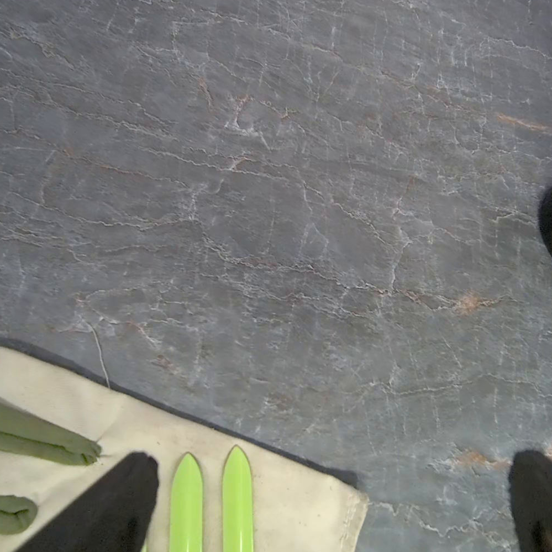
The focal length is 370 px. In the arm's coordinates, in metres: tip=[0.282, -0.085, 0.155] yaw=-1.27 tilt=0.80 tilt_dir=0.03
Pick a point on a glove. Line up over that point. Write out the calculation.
Glove: pixel (147, 416)
Spot straight below the gripper: (265, 418)
Gap right in the image ~ -0.066 m
Gap up in the image ~ 0.004 m
Image right, in the arm's axes = (cos(yaw), sin(yaw)) = (cos(-1.27), sin(-1.27)) = (0.296, -0.955)
Image up, in the arm's axes = (-sin(yaw), cos(yaw)) = (0.955, 0.296)
Move = gap right * image right + gap up * image up = -0.066 * (0.296, -0.955) + 0.004 * (0.955, 0.296) = (-0.016, 0.064) m
Goal = tip + move = (0.282, -0.085) + (-0.016, 0.064) = (0.266, -0.021) m
Distance to move = sqrt((-0.016)**2 + 0.064**2) = 0.066 m
Lined up before the move (within 0.02 m)? 0.066 >= 0.02, so no
